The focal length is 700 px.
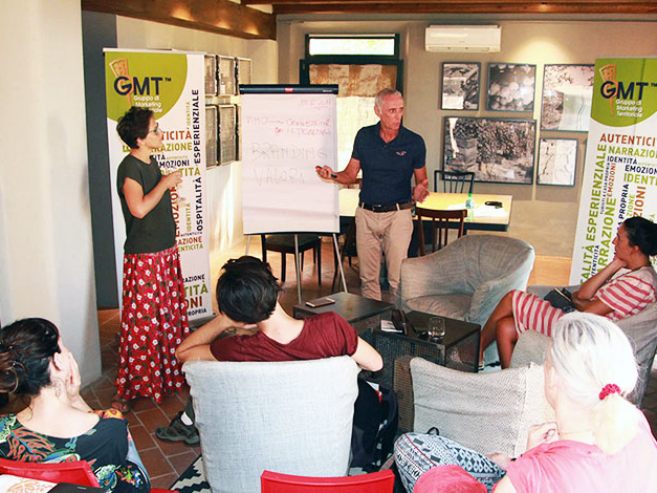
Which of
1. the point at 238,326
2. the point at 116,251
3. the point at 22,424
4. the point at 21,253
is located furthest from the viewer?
the point at 116,251

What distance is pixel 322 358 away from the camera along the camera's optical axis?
2.70 m

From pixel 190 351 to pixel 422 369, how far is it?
0.98 m

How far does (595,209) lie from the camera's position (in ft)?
17.7

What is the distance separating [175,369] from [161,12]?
3090 millimetres

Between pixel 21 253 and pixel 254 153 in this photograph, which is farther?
pixel 254 153

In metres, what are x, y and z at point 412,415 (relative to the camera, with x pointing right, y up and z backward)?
(0.40, -0.81, -3.33)

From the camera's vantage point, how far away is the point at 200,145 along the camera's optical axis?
5324mm

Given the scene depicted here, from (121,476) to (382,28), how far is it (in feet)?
24.9

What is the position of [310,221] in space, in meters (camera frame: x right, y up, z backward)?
(-0.14, 0.20, -5.69)

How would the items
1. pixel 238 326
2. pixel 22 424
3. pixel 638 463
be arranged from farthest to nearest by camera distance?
pixel 238 326 → pixel 22 424 → pixel 638 463

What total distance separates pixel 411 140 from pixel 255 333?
286 centimetres

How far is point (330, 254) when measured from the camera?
8.45 meters

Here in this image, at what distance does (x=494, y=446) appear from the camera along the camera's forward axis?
2655mm

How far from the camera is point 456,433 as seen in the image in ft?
8.95

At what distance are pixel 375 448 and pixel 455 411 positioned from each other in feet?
1.86

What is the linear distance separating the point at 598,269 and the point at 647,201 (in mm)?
646

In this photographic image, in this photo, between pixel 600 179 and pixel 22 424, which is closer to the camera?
pixel 22 424

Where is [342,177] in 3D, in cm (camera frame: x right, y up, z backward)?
(11, 53, -541)

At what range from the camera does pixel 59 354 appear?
7.73 ft

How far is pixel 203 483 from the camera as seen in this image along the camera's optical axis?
3440 millimetres

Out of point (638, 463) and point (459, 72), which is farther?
point (459, 72)

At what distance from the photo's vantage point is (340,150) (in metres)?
9.50
